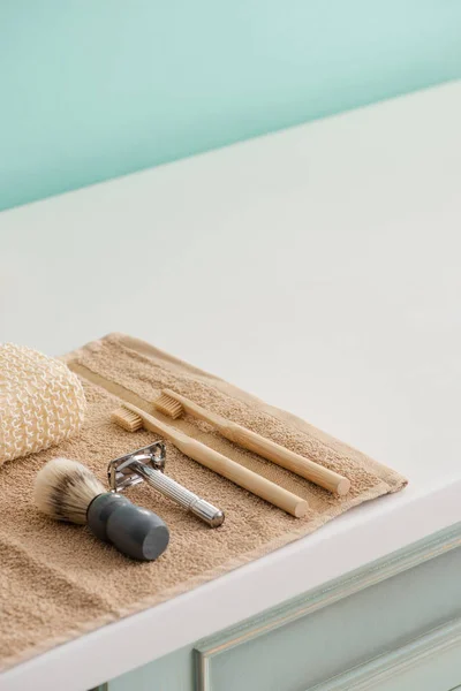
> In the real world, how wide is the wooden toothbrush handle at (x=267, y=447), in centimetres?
~1.3 cm.
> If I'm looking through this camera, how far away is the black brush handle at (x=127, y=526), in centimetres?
~111.4 cm.
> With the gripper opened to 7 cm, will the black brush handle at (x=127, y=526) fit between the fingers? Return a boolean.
True
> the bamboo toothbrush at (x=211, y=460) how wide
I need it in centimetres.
~1.1 cm.
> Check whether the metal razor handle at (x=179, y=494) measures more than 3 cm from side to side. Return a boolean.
False
